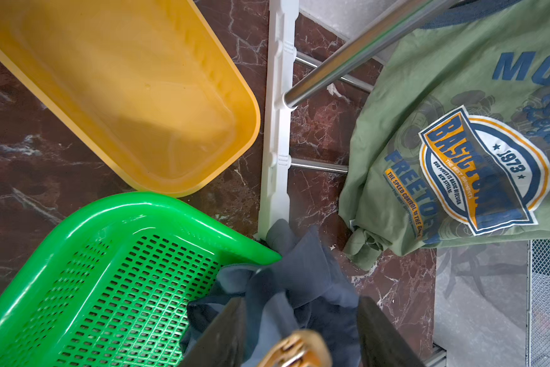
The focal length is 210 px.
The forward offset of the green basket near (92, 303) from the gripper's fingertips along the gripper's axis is 9.3 cm.
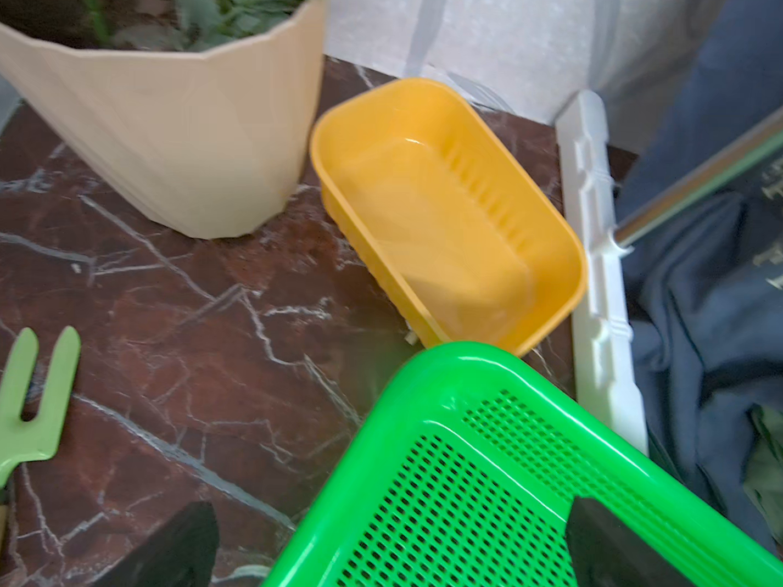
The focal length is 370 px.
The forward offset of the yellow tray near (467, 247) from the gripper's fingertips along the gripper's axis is 29.5 cm.
